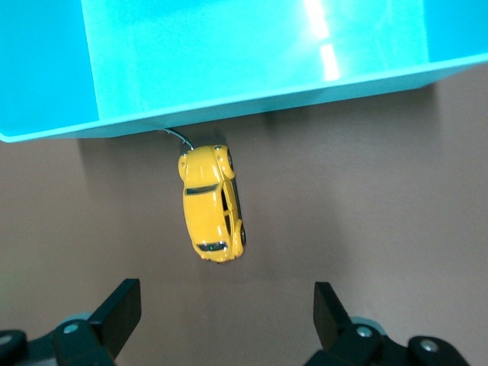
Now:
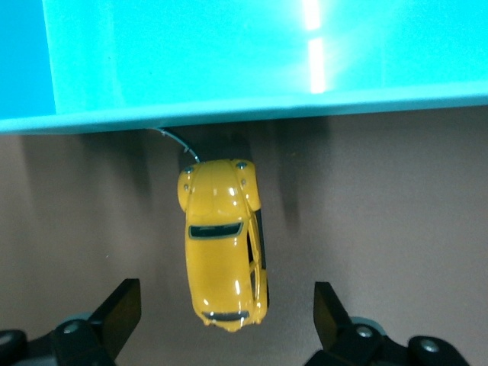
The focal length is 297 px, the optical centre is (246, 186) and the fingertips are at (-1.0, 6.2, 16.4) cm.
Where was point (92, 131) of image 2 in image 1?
[122, 134]
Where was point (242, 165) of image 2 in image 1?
[217, 148]
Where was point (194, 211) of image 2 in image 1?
[188, 179]
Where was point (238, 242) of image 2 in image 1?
[215, 196]
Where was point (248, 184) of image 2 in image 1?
[223, 160]
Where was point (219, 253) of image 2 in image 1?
[203, 203]
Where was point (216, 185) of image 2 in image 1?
[201, 161]
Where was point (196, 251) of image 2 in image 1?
[189, 203]
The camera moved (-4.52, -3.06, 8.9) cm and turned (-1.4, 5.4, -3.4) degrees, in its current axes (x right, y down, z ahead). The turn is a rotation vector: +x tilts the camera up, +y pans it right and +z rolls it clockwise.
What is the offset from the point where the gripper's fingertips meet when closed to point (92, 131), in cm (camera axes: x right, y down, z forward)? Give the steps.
Match in image 1: (122, 134)
Lens distortion: small
With the camera's turn undone = (122, 134) rotated by (1.4, -5.4, 3.4) degrees = (91, 115)
Disparity in y = 115 - 131 = -16 px
Pixels from centre = 115 - 186 = -71 px
Depth = (focal length × move down - pixels from centre × move ahead) / disparity = (297 × (-3.06) - (-71) × 8.9) / (-16) = (-908.82 - (-631.9)) / (-16) = -276.92 / (-16) = 17.3 cm
Right of the camera = (x - centre x) × depth / focal length = (92 - 246) × 17.3 / 297 = -9.0 cm
Down from the camera = (y - centre y) × depth / focal length = (131 - 186) × 17.3 / 297 = -3.2 cm
Offset = (right, down, depth) - fingertips = (-9.0, -3.2, 17.3) - (-1.0, 6.2, 16.4) = (-8.0, -9.4, 0.9) cm
Between the fingers? no
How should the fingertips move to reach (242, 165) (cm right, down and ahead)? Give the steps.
Match in image 1: (217, 148)
Lens distortion: small
With the camera's turn undone = (217, 148) rotated by (1.4, -5.4, 3.4) degrees = (191, 138)
Disparity in x = 191 - 242 = -51 px
Pixels from centre = 191 - 246 = -55 px
Depth = (focal length × move right - pixels from centre × move ahead) / disparity = (297 × (-4.52) - (-55) × 8.9) / (-51) = (-1342.44 - (-489.5)) / (-51) = -852.94 / (-51) = 16.7 cm
Right of the camera = (x - centre x) × depth / focal length = (242 - 246) × 16.7 / 297 = -0.2 cm
Down from the camera = (y - centre y) × depth / focal length = (165 - 186) × 16.7 / 297 = -1.2 cm
Offset = (right, down, depth) - fingertips = (-0.2, -1.2, 16.7) - (-1.0, 6.2, 16.4) = (0.8, -7.4, 0.3) cm
Between the fingers? no
